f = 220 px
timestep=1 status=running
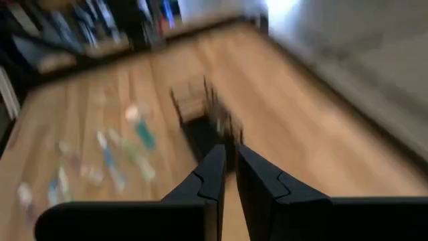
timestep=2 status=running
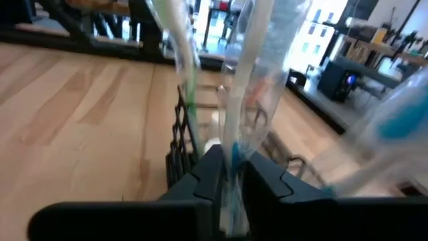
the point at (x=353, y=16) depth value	3409 millimeters.
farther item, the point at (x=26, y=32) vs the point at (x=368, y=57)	The point at (x=368, y=57).
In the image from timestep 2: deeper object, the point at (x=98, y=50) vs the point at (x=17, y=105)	The point at (x=98, y=50).
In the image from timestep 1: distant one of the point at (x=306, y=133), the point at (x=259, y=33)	The point at (x=259, y=33).
